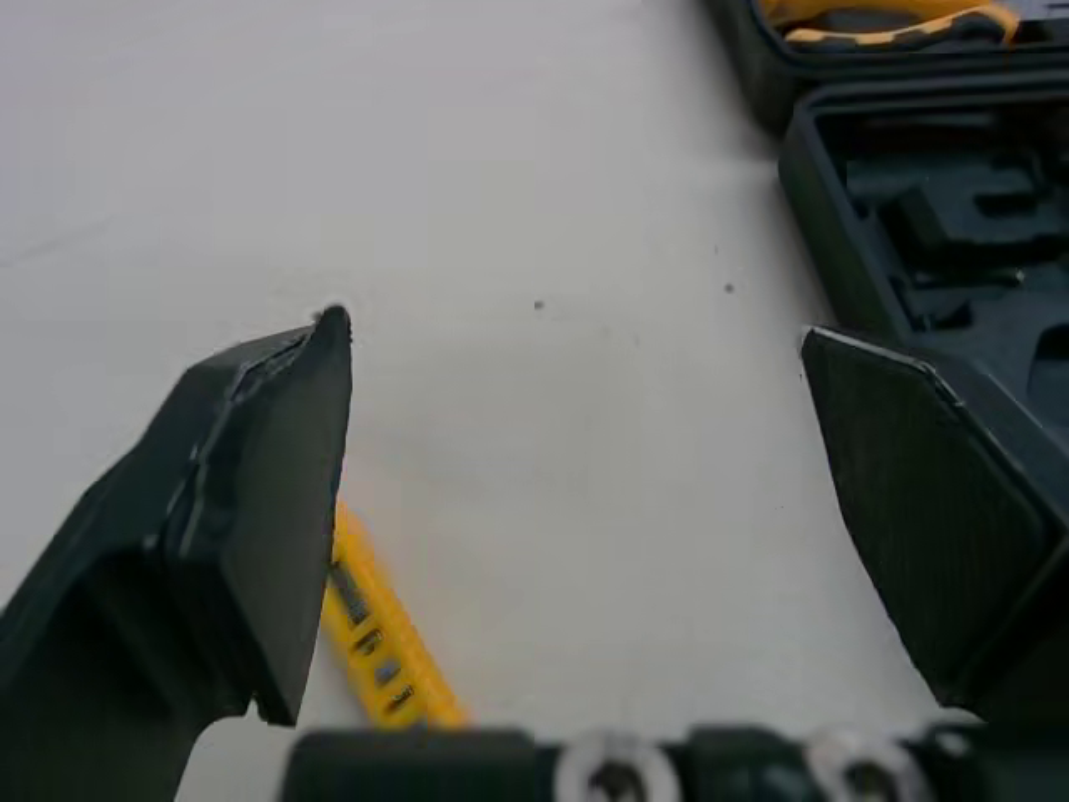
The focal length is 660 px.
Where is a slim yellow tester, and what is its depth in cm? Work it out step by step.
Location: (376, 625)
Edge pixels: (336, 649), (405, 611)
Span in pixels = √((405 - 336)² + (649 - 611)²) = 79 px
Actual span ≈ 1.9 cm
Distance = focal length · actual span / span in pixels = 660 · 1.9 / 79 = 15.9 cm
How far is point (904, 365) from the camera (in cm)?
7.3
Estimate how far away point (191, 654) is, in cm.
6.1
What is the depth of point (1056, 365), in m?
0.18
